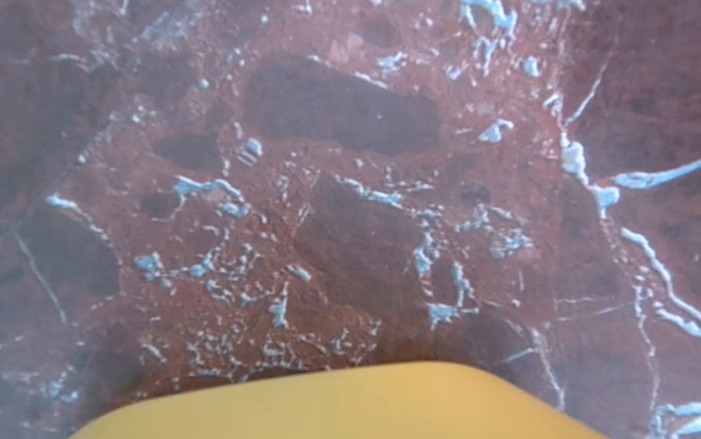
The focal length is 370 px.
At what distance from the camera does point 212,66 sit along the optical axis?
96 millimetres

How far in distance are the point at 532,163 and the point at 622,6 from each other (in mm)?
48

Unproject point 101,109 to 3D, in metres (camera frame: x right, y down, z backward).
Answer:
(-0.066, -0.027, -0.091)

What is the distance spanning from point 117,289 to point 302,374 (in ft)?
0.180

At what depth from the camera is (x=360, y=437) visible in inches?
2.85

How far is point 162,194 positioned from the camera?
94 millimetres

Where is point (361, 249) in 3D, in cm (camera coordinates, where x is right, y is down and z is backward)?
(0.2, 0.8, -10.4)

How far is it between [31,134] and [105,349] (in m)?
0.057

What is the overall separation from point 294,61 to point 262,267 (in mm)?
53

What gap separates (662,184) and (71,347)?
0.171 metres

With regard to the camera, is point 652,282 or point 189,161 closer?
point 189,161

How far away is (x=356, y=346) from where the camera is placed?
10.4cm

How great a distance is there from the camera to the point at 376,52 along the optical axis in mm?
105

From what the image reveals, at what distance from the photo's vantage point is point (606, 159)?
0.387 ft

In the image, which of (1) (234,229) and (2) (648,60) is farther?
(2) (648,60)

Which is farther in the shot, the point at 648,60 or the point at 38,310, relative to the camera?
the point at 648,60

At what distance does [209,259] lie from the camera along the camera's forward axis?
0.096 meters

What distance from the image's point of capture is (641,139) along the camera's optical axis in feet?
0.394

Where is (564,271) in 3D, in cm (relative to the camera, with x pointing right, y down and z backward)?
(6.0, 1.4, -11.6)

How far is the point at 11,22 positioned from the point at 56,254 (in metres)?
0.057

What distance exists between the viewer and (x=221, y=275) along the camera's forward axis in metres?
0.097
